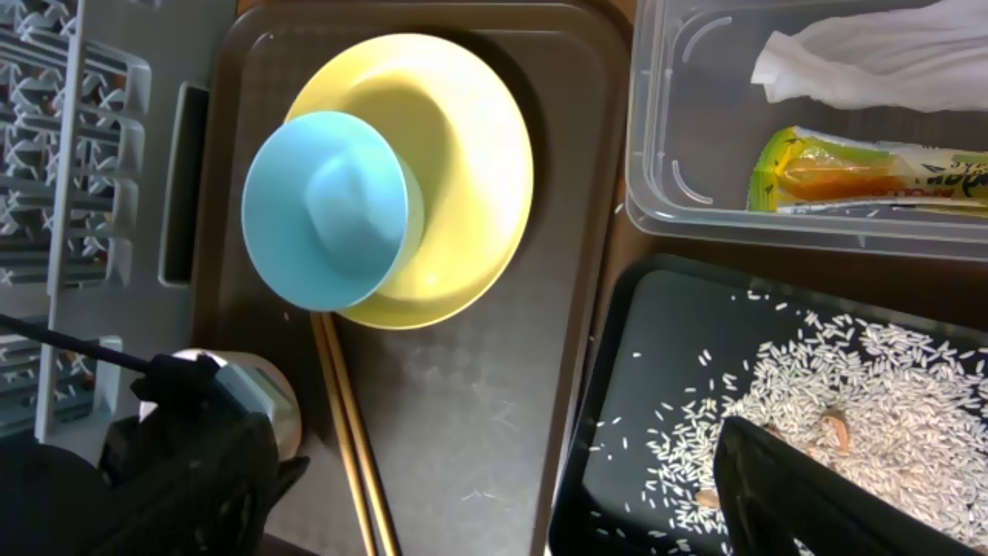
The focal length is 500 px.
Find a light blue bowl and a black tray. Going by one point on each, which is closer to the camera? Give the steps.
Light blue bowl: at (329, 209), depth ≈ 34.8 cm
Black tray: at (649, 355), depth ≈ 29.1 cm
Depths: 29.1 < 34.8
Closer to the camera: black tray
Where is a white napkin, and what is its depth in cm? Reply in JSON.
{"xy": [880, 62], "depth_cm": 23.4}
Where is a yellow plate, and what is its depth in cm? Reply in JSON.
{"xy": [462, 170], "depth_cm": 31.9}
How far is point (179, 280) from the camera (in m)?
0.38
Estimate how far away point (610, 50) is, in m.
0.29
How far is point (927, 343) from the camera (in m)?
0.25
